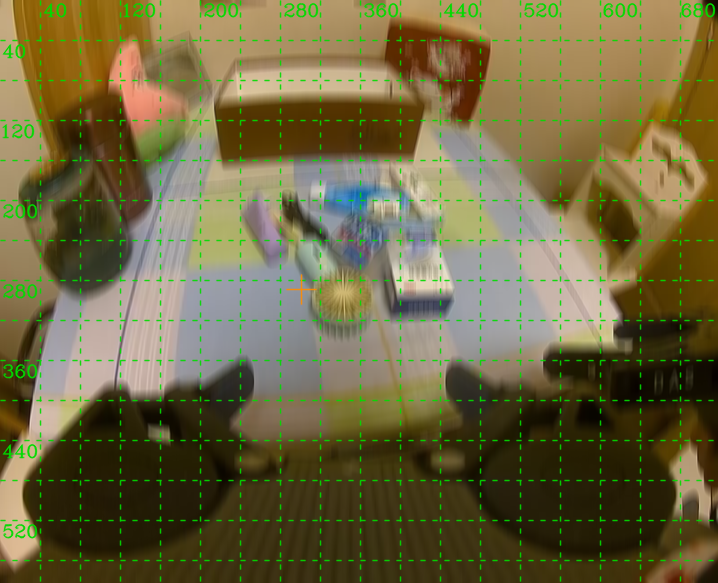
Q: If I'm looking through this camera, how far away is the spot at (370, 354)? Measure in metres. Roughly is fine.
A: 0.33
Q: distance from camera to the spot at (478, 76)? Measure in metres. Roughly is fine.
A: 0.59
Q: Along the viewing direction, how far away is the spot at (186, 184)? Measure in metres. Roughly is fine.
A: 0.49
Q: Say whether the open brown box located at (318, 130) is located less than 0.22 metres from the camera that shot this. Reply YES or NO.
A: NO
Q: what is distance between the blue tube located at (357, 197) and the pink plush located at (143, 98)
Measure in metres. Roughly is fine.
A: 0.41
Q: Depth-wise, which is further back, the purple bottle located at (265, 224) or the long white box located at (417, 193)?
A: long white box
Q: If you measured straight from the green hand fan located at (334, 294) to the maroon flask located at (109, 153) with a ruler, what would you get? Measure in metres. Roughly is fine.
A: 0.35
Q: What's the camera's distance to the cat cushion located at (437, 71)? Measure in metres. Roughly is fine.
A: 0.62
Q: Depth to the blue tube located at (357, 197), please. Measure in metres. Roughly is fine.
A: 0.46
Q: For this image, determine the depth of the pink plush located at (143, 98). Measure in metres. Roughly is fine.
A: 0.42
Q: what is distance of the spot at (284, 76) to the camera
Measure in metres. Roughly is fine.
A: 0.62
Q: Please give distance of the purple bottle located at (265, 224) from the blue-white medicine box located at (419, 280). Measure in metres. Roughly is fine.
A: 0.20
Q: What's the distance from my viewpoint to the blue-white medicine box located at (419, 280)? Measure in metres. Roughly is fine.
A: 0.35
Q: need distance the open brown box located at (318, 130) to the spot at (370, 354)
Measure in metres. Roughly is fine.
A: 0.37
